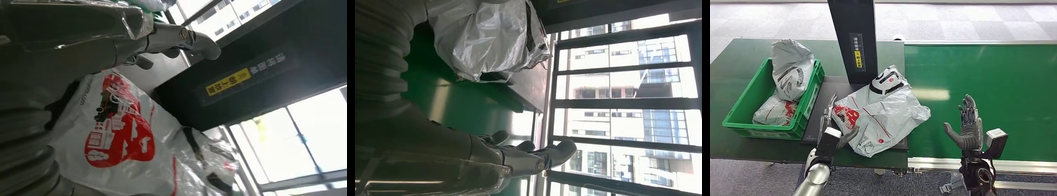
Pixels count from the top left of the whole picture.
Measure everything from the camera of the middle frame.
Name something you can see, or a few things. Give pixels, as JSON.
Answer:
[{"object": "package", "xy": [486, 36]}]

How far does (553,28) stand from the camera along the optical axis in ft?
1.667
